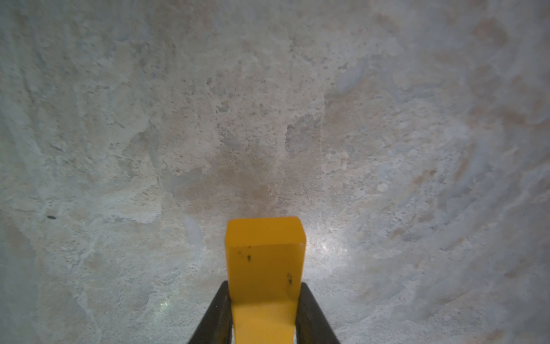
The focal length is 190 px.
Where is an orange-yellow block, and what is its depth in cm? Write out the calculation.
Position in the image: (264, 242)
Edge pixels: (228, 280), (300, 280)
Apparent span = 300 − 228 = 72 px
Actual span ≈ 2.7 cm
Distance = focal length × actual span ÷ apparent span = 190 × 2.7 ÷ 72 = 7.1 cm
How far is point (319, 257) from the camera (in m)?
0.121
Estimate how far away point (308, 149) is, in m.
0.098
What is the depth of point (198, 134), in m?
0.096
